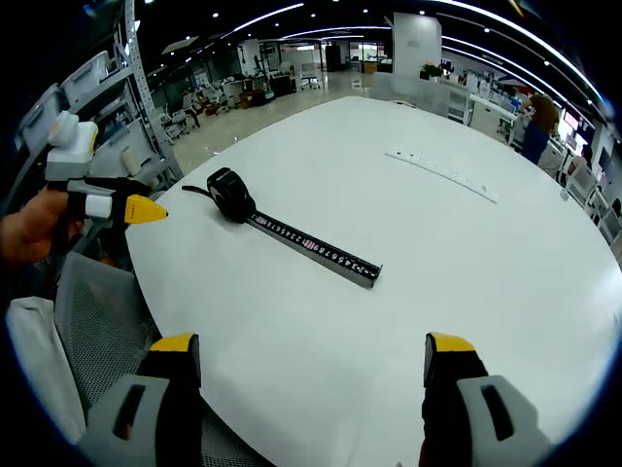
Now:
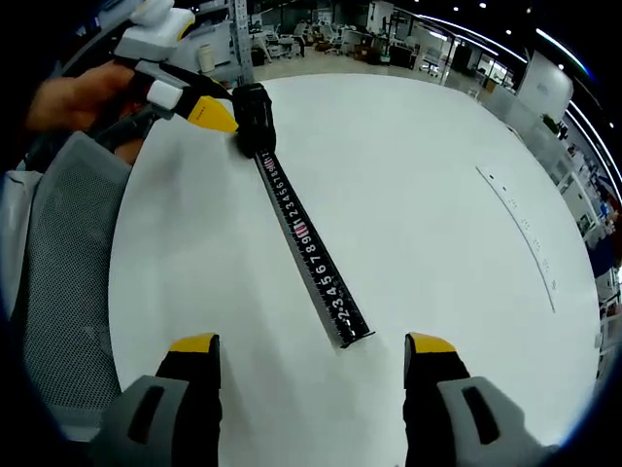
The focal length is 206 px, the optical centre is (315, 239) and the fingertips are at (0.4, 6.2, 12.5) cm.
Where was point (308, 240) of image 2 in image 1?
[317, 247]
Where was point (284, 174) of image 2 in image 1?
[276, 220]
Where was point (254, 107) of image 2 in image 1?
[233, 187]
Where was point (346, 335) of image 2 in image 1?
[371, 277]
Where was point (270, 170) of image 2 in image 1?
[265, 223]
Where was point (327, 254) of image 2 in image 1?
[332, 247]
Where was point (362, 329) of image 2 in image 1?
[375, 269]
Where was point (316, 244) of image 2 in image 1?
[324, 246]
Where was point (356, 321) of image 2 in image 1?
[369, 268]
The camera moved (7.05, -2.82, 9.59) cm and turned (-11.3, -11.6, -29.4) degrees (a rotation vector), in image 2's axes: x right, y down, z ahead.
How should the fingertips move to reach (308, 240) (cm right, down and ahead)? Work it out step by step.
In image 1: (317, 247)
Lens distortion: small
With the camera's turn undone = (317, 247) rotated by (11.3, 11.6, 29.4) degrees = (364, 218)
Parallax in x = 364 - 308 = 56 px
Pixels from centre = 364 - 315 = 49 px
Depth = (focal length * move right - pixels from centre * move ahead) / parallax = (206 * 7.05 - 49 * 9.59) / 56 = (1452.3 - 469.91) / 56 = 982.39 / 56 = 17.5 cm
Right of the camera = (x - centre x) * depth / focal length = (308 - 315) * 17.5 / 206 = -0.6 cm
Down from the camera = (y - centre y) * depth / focal length = (240 - 239) * 17.5 / 206 = 0.1 cm
From the fingertips = (right, down, depth) - fingertips = (-0.6, 0.1, 17.5) - (0.4, 6.2, 12.5) = (-1.0, -6.1, 5.0) cm
Between the fingers? no
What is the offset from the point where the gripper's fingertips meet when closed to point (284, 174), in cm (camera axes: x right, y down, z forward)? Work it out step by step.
In image 1: (276, 220)
Lens distortion: small
With the camera's turn undone = (276, 220) rotated by (11.3, 11.6, 29.4) degrees = (341, 173)
Parallax in x = 341 - 284 = 57 px
Pixels from centre = 341 - 315 = 26 px
Depth = (focal length * move right - pixels from centre * move ahead) / parallax = (206 * 7.05 - 26 * 9.59) / 57 = (1452.3 - 249.34) / 57 = 1202.96 / 57 = 21.1 cm
Right of the camera ~ -3.3 cm
Down from the camera ~ -7.0 cm
From the fingertips = (right, down, depth) - fingertips = (-3.3, -7.0, 21.1) - (0.4, 6.2, 12.5) = (-3.7, -13.2, 8.6) cm
Between the fingers? no
